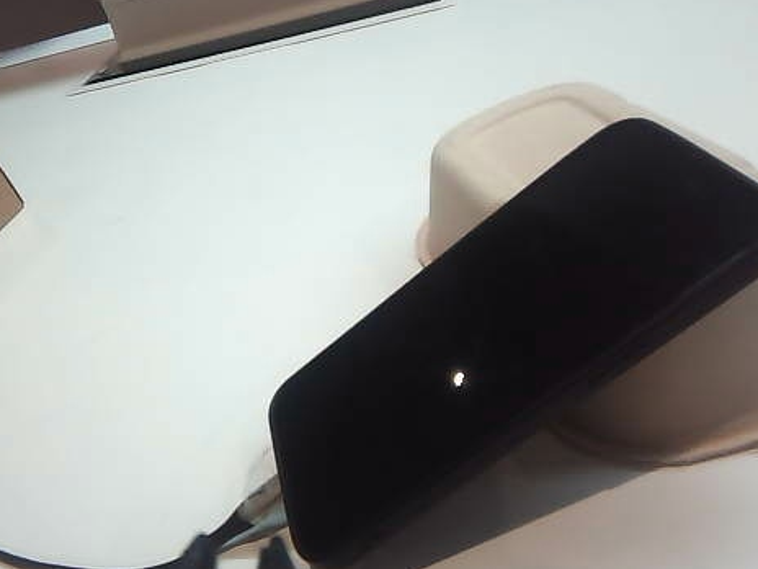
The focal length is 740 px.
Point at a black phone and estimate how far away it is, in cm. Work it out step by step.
Pixel: (636, 236)
Opposite edges: (281, 483), (732, 167)
Size in the image = √((732 − 281)² + (483 − 167)²) = 551 px
True size ≈ 16.0 cm
Distance from the camera = focal length × true size / size in the image = 740 × 16.0 / 551 = 21.5 cm
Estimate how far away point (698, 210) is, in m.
0.202
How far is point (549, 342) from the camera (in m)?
0.204
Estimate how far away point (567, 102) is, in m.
0.313
